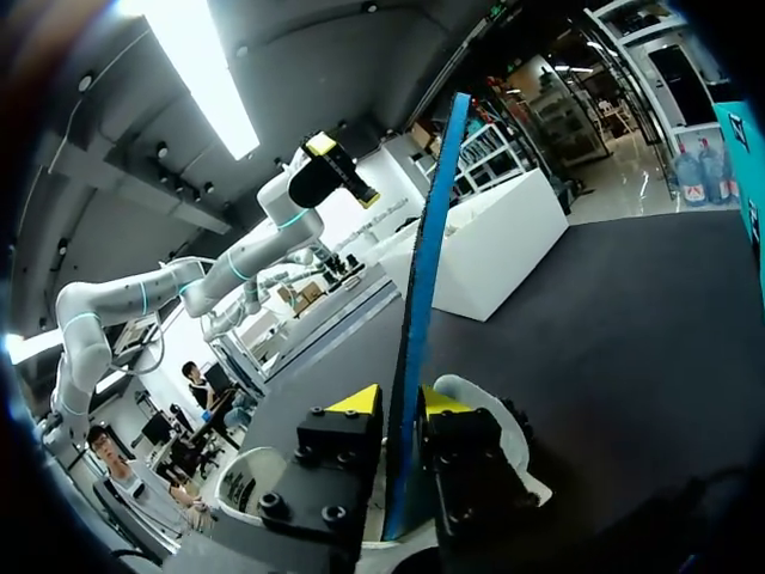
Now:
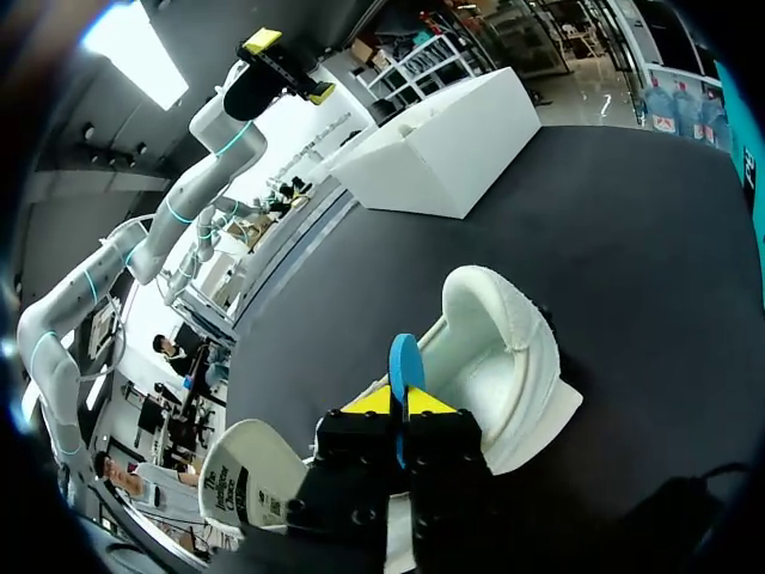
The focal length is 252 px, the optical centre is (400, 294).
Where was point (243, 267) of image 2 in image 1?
[286, 329]
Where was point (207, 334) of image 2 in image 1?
[237, 380]
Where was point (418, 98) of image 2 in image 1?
[471, 189]
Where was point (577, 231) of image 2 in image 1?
[582, 334]
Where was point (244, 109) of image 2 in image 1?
[304, 198]
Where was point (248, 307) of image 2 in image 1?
[283, 368]
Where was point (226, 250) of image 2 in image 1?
[273, 309]
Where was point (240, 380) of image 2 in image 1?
[260, 432]
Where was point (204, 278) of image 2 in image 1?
[247, 328]
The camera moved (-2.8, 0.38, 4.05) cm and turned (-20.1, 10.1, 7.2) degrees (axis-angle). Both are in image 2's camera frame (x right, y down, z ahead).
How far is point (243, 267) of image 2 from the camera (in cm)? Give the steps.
In image 1: (286, 329)
Lens distortion: too large to triangulate
Depth by eye ≈ 363.3 cm
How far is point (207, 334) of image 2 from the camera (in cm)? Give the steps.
In image 1: (237, 380)
Lens distortion: too large to triangulate
Depth by eye ≈ 163.1 cm
